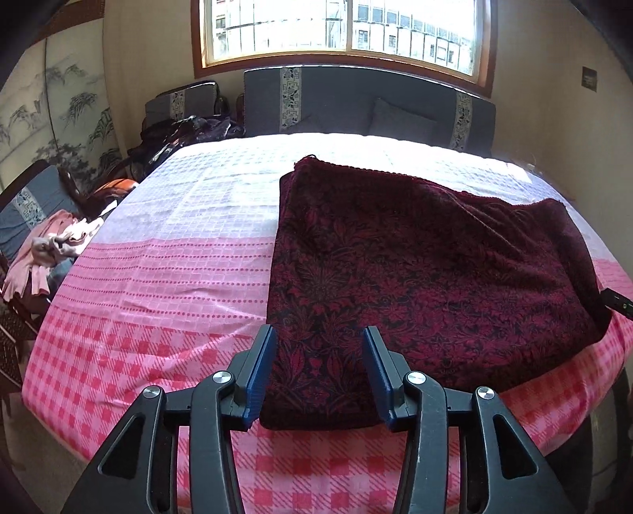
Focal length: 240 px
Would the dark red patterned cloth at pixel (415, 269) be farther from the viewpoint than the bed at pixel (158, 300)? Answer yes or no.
No
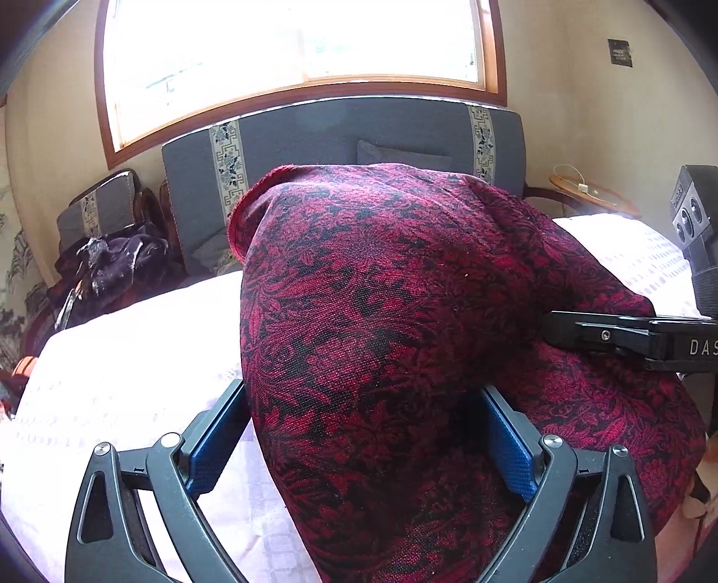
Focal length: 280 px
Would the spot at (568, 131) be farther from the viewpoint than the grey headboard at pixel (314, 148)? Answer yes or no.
Yes
